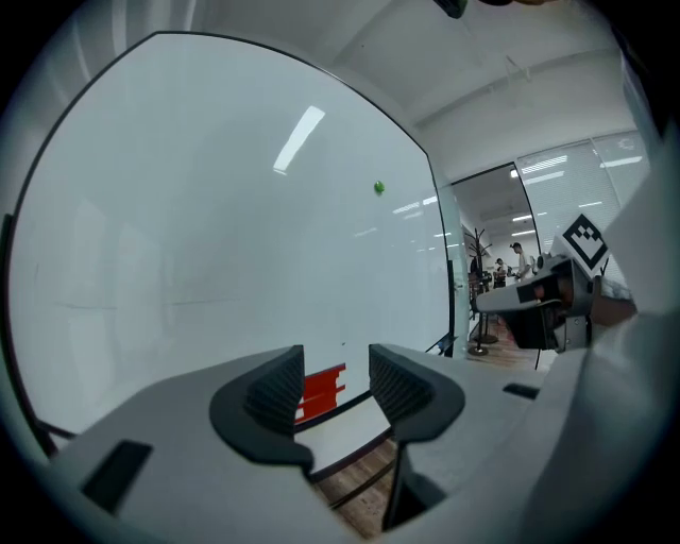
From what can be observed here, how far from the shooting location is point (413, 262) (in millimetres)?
430

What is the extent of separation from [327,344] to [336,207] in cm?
23.9

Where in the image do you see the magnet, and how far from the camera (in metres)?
[379, 189], 0.366 metres

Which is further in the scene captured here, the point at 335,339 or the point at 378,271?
the point at 378,271

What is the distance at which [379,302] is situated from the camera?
0.328 metres

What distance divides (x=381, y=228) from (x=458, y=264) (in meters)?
1.620

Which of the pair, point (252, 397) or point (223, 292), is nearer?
point (252, 397)

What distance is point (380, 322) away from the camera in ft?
1.067

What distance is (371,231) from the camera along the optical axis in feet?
1.095

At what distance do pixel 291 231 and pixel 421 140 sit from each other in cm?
305.6

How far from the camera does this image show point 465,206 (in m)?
2.382

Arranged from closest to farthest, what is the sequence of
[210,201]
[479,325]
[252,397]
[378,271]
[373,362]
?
[252,397], [373,362], [210,201], [378,271], [479,325]

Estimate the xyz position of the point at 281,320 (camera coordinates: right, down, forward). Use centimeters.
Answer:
(-7.8, 7.2, 20.8)

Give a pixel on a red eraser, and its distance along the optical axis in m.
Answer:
[318, 391], 0.224 m

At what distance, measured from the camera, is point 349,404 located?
10.06 inches

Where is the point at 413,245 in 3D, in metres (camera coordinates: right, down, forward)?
(0.220, -0.065, 0.441)

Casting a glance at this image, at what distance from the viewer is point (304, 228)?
243mm

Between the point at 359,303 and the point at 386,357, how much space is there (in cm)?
21.9

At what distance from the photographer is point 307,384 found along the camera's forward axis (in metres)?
0.216
